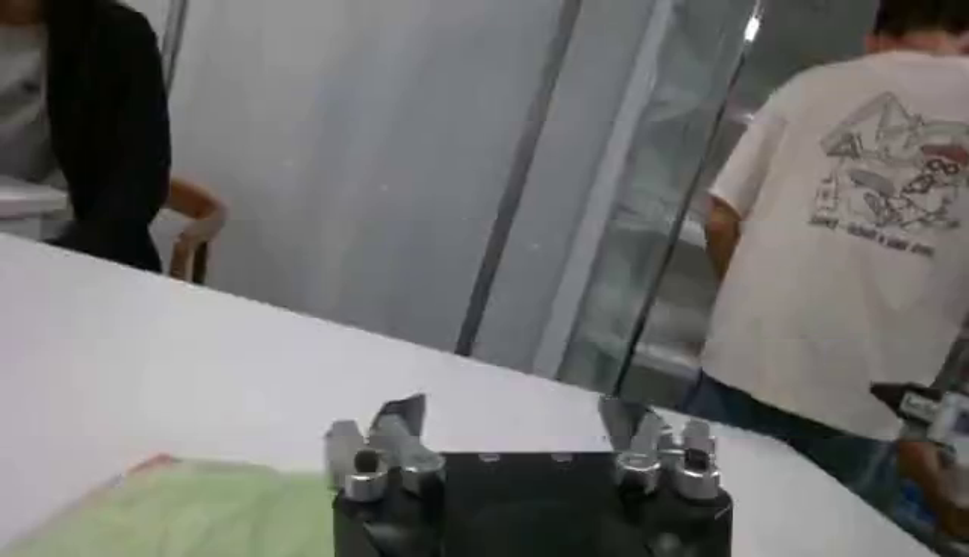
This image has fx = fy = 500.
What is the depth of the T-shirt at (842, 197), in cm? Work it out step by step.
Real span ≈ 66.1 cm
Edge pixels: (830, 425), (850, 62)
Apparent span = √((850 − 830)² + (425 − 62)²) = 364 px
Distance = focal length × real span ÷ apparent span = 500 × 66.1 ÷ 364 = 90.8 cm
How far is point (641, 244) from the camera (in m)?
1.406
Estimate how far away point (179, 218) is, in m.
1.758
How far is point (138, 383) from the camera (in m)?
0.376
